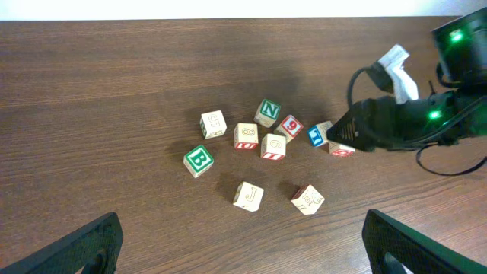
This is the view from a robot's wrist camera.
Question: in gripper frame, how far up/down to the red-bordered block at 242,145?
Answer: 10.2 cm down

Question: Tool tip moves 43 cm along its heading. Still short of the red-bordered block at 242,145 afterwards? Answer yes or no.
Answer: no

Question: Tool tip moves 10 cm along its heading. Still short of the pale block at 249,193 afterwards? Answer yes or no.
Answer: yes

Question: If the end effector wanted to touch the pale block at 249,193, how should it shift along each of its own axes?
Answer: 0.7 cm right, 14.2 cm down, 19.5 cm forward

